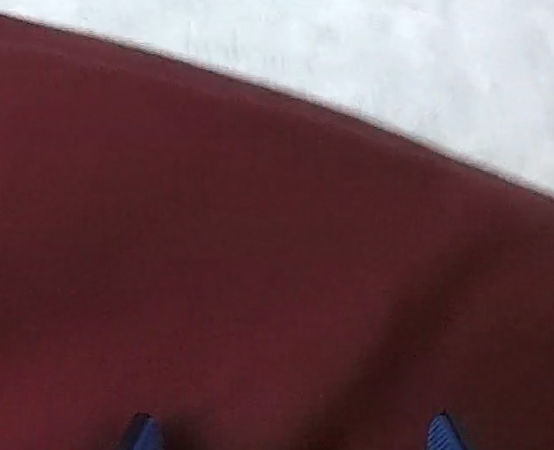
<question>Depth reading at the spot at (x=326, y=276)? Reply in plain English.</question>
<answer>Somewhere near 153 millimetres.</answer>
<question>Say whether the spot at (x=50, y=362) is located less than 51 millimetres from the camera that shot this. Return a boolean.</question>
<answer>False</answer>
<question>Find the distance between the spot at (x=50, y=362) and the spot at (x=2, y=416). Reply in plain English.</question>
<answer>Somewhere around 19 millimetres.</answer>
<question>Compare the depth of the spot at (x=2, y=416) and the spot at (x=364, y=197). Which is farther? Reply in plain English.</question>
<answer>My answer is the spot at (x=364, y=197).</answer>
